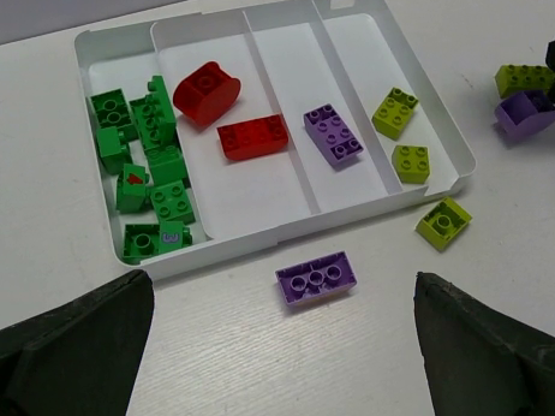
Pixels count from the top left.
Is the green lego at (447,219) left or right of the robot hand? right
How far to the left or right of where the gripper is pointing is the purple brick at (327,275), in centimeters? 2.9 cm right
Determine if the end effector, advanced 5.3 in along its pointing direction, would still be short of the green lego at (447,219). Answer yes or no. yes
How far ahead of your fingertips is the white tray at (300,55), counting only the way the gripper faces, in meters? 0.406 m
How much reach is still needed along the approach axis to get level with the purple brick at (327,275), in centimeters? 14.4 cm
